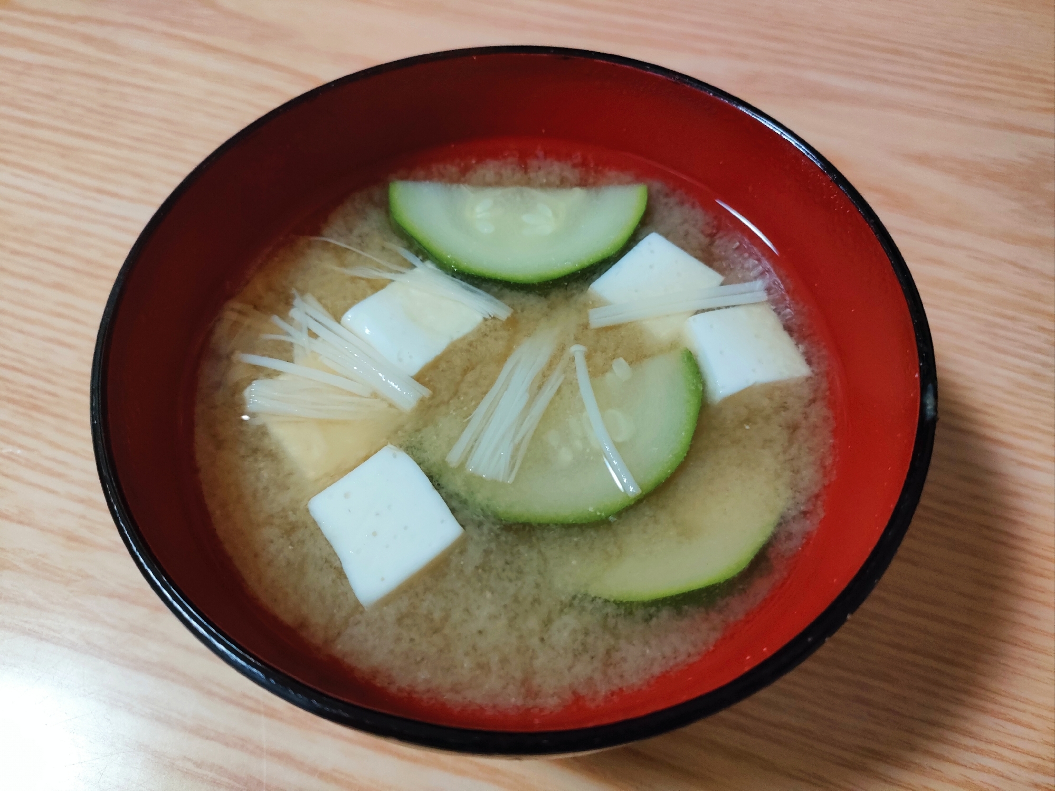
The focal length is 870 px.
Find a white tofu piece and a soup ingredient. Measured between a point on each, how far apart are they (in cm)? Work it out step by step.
White tofu piece: at (384, 523), depth: about 12.9 cm
Soup ingredient: at (572, 450), depth: about 13.9 cm
Difference in the image plane: about 3.0 cm
Depth difference = 13.9 - 12.9 = 1.0 cm
Total distance = sqrt(difference in the image plane^2 + depth difference^2) = sqrt(3.0^2 + 1.0^2) = 3.2 cm
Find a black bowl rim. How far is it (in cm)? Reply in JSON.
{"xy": [539, 736], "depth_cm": 9.8}
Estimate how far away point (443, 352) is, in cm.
14.7
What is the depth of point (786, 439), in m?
0.143
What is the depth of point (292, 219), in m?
0.161
